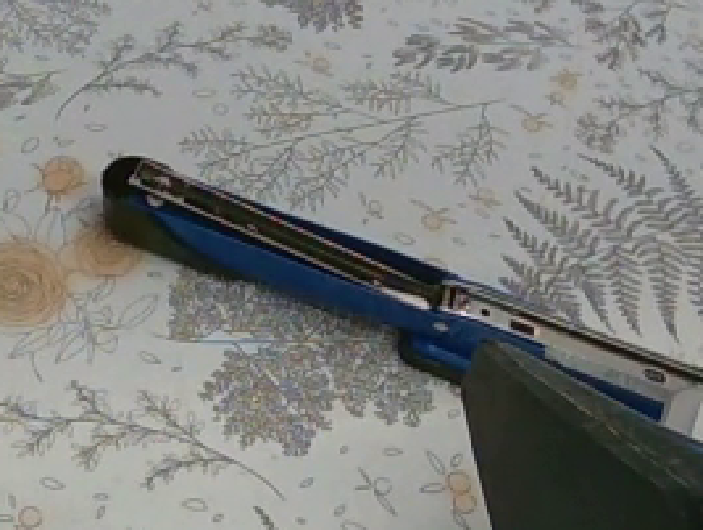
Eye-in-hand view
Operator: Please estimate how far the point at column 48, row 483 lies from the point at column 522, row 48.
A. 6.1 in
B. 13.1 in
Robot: B. 13.1 in
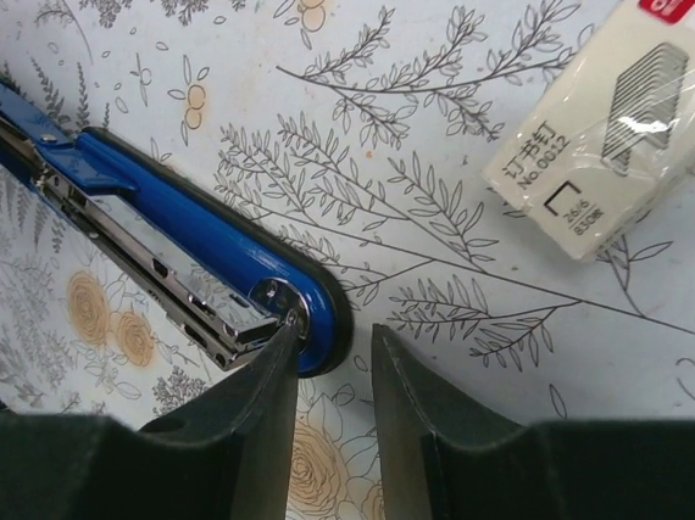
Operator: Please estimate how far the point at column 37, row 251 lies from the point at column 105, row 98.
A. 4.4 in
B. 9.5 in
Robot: A. 4.4 in
